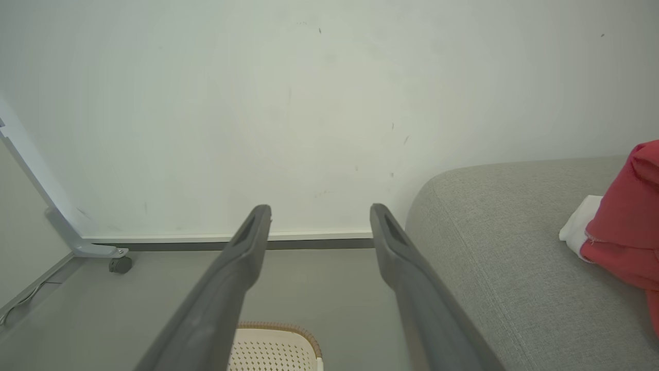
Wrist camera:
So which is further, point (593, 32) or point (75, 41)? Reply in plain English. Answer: It would be point (75, 41).
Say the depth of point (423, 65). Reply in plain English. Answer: Depth: 0.509 m.
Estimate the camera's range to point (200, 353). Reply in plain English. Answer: It's about 0.056 m away.
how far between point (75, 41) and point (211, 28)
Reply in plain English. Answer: Roughly 0.348 m in a straight line.
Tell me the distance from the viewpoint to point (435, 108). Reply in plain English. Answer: About 0.551 m.
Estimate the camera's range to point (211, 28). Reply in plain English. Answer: About 0.506 m.
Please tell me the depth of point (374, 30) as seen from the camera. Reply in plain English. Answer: 0.484 m or so.
